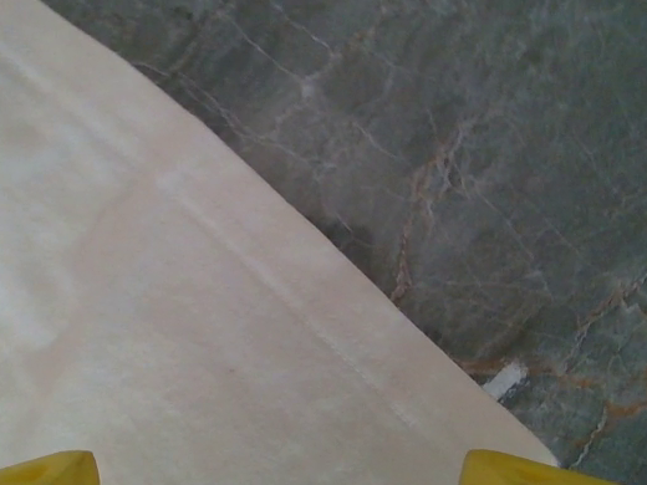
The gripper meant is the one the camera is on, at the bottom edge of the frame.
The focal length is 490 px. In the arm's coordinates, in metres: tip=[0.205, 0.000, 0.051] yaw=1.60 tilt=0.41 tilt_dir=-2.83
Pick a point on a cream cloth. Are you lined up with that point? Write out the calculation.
Cream cloth: pixel (93, 284)
Where the gripper would land: (297, 406)
Error right in the image ~ -0.057 m
Error up in the image ~ 0.034 m
Image right, in the arm's axes = (cos(yaw), sin(yaw)) = (cos(1.60), sin(1.60)) = (-0.029, 1.000)
Image up, in the arm's axes = (-sin(yaw), cos(yaw)) = (-1.000, -0.029)
Move = error right * image right + error up * image up = -0.057 * (-0.029, 1.000) + 0.034 * (-1.000, -0.029) = (-0.032, -0.058) m
New position = tip + move = (0.205, 0.000) + (-0.032, -0.058) = (0.173, -0.058) m
Distance to move = sqrt((-0.032)**2 + (-0.058)**2) = 0.066 m
Lined up (within 0.02 m)? 0.066 >= 0.02, so no
